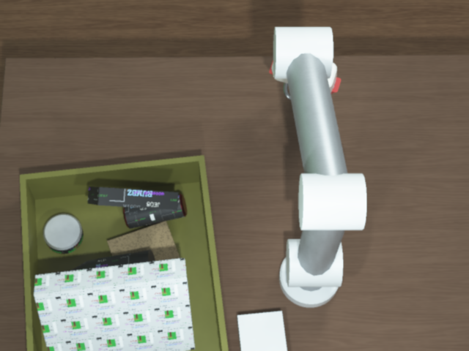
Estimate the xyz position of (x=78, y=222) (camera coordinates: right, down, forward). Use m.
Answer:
(-0.345, 0.104, 2.138)

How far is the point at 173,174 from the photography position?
216.1 centimetres

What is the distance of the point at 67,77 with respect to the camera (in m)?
2.33

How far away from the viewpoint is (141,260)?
6.678 ft

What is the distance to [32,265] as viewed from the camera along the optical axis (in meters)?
2.05

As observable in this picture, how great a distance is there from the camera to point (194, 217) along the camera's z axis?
7.168 ft

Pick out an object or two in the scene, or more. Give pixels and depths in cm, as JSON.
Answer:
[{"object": "can", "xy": [153, 215], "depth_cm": 211.3}]

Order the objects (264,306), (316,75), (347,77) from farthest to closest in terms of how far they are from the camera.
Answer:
(347,77)
(264,306)
(316,75)

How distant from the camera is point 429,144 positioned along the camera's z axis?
2272mm

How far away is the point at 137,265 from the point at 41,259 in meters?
0.34

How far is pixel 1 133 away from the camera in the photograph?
226.2 centimetres

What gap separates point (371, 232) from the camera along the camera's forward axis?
2182 millimetres

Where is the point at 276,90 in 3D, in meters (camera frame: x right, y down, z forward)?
(0.101, -0.204, 2.322)

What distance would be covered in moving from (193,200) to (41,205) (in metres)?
0.34

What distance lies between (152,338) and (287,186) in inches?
19.69

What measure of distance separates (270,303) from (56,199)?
0.54m

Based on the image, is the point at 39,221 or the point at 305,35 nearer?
the point at 305,35

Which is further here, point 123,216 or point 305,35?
point 123,216
